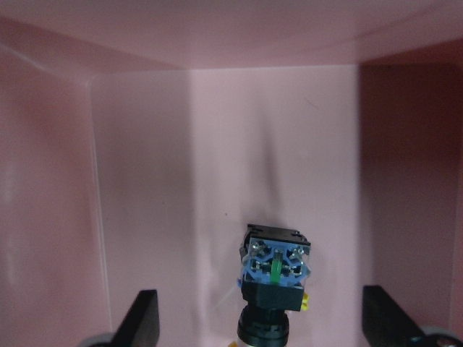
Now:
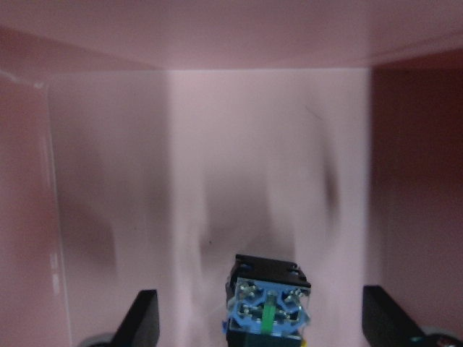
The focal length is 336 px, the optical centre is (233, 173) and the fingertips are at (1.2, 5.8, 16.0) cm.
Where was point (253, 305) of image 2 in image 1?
[263, 261]
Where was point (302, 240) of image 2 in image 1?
[302, 213]
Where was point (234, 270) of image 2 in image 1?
[247, 235]
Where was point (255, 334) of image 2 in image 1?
[265, 284]
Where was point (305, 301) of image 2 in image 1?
[306, 258]
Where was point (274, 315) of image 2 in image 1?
[281, 269]
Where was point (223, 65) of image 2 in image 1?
[236, 65]
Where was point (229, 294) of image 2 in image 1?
[243, 253]
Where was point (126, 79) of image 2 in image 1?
[155, 78]
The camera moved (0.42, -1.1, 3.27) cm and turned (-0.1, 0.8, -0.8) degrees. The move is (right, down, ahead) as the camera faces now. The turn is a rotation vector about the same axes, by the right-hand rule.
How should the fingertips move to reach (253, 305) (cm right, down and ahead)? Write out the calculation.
Match in image 1: (263, 261)
Lens distortion: small
Corrected for the turn = (263, 261) rotated by (0.1, -0.8, 0.8) degrees = (257, 261)
Disparity in y = 261 − 305 = -44 px
Pixels from centre = 261 − 173 = 88 px
Depth = (focal length × move down − pixels from centre × move ahead) / disparity = (336 × (-1.1) − 88 × 3.27) / (-44) = (-369.6 − 287.76) / (-44) = -657.36 / (-44) = 14.9 cm
Right of the camera = (x − centre x) × depth / focal length = (253 − 233) × 14.9 / 336 = 0.9 cm
Down from the camera = (y − centre y) × depth / focal length = (305 − 173) × 14.9 / 336 = 5.9 cm
From the fingertips = (right, down, depth) − fingertips = (0.9, 5.9, 14.9) − (1.2, 5.8, 16.0) = (-0.3, 0.1, -1.1) cm
Would the fingertips close on that exact spot? yes
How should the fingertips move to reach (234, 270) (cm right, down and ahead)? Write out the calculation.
Match in image 1: (247, 235)
Lens distortion: small
Corrected for the turn = (247, 235) rotated by (0.1, -0.8, 0.8) degrees = (241, 235)
Disparity in y = 235 − 270 = -35 px
Pixels from centre = 235 − 173 = 62 px
Depth = (focal length × move down − pixels from centre × move ahead) / disparity = (336 × (-1.1) − 62 × 3.27) / (-35) = (-369.6 − 202.74) / (-35) = -572.34 / (-35) = 16.4 cm
Right of the camera = (x − centre x) × depth / focal length = (234 − 233) × 16.4 / 336 = 0.0 cm
Down from the camera = (y − centre y) × depth / focal length = (270 − 173) × 16.4 / 336 = 4.7 cm
From the fingertips = (right, down, depth) − fingertips = (0.0, 4.7, 16.4) − (1.2, 5.8, 16.0) = (-1.2, -1.1, 0.4) cm
Would the fingertips close on that exact spot? yes
